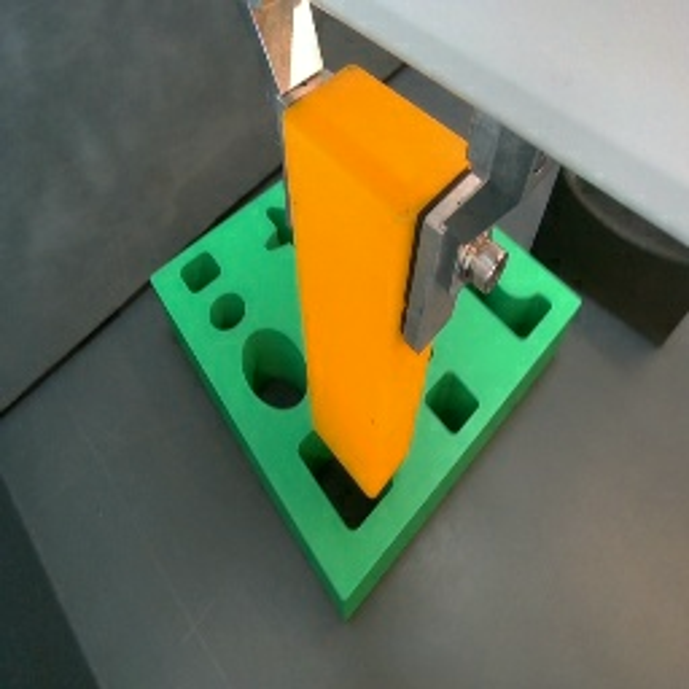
Judge whether point column 501, row 135 lies more than 2.7 inches away from the camera. -> Yep
If you measured from the camera, would point column 625, row 620 or point column 324, row 275 be closer? Reply in plain English. -> It looks like point column 324, row 275 is nearer.
What distance separates point column 649, row 98 from the camera? I need it in inches. Reply in plain English. -> Around 2.2 inches.
Is it more than 1 inch from the camera to point column 488, row 87? -> Yep
For this image, determine the depth of point column 292, row 44. I need it in inches. Reply in plain English. -> Estimated at 5.0 inches.
How far apart, point to point, are point column 292, row 44 and point column 649, row 98? I need it in inches. Reply in plain English. -> 3.9 inches
Give me the direct distance from point column 501, row 135 to point column 114, row 111. I need it in inches. Reply in plain English. -> Around 14.5 inches.
